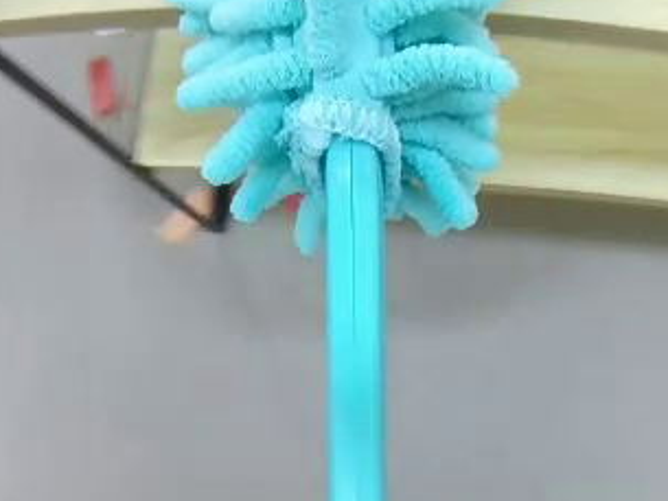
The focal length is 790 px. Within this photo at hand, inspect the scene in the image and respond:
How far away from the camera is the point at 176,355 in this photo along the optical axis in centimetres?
57.6

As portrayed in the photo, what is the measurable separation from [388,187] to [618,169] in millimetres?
287

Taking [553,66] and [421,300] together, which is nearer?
[553,66]

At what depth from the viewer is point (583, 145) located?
40.0cm

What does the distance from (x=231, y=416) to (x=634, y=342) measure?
0.293m

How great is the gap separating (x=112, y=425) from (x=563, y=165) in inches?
14.86

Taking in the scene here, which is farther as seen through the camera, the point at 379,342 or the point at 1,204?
the point at 1,204

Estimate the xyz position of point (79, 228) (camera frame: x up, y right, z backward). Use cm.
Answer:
(2.0, -20.1, -61.0)

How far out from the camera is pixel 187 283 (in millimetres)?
586

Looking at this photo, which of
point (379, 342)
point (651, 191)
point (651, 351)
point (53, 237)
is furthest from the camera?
point (53, 237)

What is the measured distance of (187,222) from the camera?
1.956 ft

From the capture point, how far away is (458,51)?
5.42 inches

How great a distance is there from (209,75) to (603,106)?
0.306 m

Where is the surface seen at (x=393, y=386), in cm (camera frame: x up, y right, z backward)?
(-9.4, 4.1, -54.8)

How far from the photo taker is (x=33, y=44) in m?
0.655

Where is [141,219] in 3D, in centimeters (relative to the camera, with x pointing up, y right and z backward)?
(2.5, -14.8, -60.2)

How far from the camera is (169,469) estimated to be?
0.560 m

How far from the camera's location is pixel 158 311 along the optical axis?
23.04 inches

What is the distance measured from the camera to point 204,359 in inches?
22.53

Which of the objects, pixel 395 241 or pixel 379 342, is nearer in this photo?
pixel 379 342

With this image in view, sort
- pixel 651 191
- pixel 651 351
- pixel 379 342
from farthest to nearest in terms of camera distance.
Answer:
pixel 651 351, pixel 651 191, pixel 379 342

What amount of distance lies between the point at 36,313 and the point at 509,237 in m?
0.368

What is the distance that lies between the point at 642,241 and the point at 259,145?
0.459 m
